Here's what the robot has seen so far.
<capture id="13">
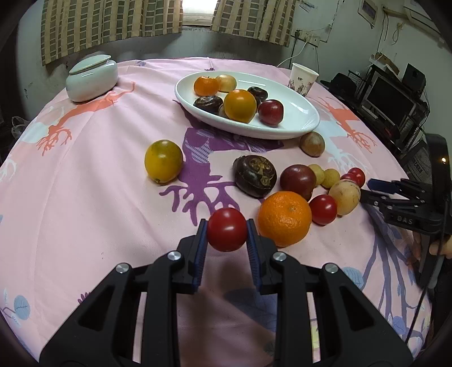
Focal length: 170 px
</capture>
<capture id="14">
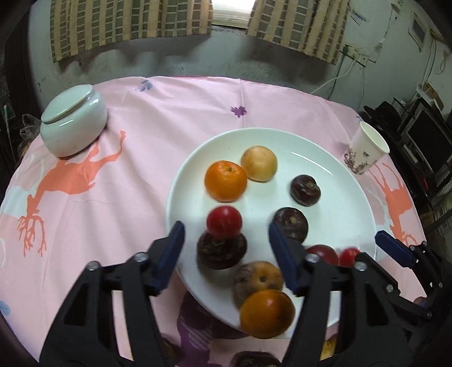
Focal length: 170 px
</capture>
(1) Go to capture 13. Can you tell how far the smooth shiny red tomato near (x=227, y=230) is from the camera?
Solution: ~10.3 cm.
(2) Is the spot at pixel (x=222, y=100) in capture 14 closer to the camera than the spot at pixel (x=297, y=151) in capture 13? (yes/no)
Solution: No.
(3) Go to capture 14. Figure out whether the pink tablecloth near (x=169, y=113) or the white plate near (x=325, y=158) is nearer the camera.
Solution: The white plate.
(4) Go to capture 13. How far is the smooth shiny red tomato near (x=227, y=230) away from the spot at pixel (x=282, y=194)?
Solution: ~5.8 cm.
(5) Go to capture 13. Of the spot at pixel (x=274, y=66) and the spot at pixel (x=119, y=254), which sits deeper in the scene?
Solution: The spot at pixel (x=274, y=66).
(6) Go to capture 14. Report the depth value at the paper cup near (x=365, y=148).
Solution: ~20.6 cm.
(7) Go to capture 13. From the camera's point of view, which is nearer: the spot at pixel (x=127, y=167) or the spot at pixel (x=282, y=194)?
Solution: The spot at pixel (x=282, y=194).
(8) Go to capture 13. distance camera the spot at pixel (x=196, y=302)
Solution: ~10.1 cm.
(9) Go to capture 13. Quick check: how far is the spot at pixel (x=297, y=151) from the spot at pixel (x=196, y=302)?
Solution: ~22.6 cm.
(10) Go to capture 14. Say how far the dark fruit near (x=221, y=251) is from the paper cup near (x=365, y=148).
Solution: ~25.9 cm.
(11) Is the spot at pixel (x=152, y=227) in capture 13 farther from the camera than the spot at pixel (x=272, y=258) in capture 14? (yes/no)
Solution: No.
